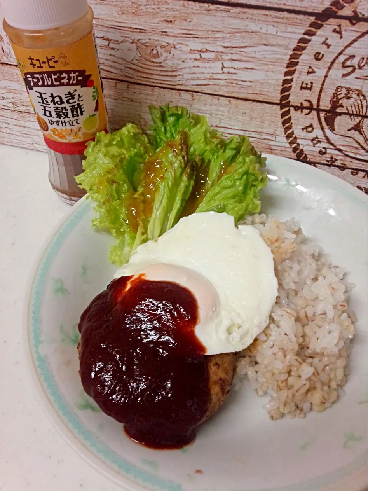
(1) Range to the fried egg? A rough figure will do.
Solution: Relative to the camera, the fried egg sits at a depth of 310 mm.
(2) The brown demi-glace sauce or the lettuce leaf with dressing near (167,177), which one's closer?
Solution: Of the lettuce leaf with dressing near (167,177) and the brown demi-glace sauce, nearest the camera position is the brown demi-glace sauce.
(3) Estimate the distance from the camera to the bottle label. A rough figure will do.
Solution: In this image, the depth of the bottle label is roughly 324 mm.
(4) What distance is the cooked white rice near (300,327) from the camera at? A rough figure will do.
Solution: In camera coordinates, the cooked white rice near (300,327) has a depth of 309 mm.
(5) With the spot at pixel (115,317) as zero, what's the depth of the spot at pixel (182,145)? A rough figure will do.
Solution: Compared with the spot at pixel (115,317), the spot at pixel (182,145) is farther from the lens by 52 mm.
